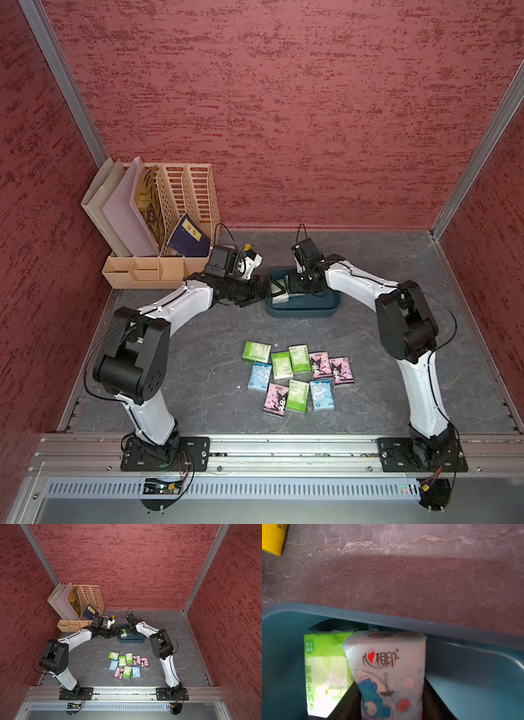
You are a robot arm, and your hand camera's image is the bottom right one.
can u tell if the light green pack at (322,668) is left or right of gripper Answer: Going by the photo, left.
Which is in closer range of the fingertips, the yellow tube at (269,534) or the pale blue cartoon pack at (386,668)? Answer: The nearer one: the pale blue cartoon pack.
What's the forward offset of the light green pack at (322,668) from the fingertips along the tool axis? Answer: The light green pack at (322,668): 1.0 centimetres.
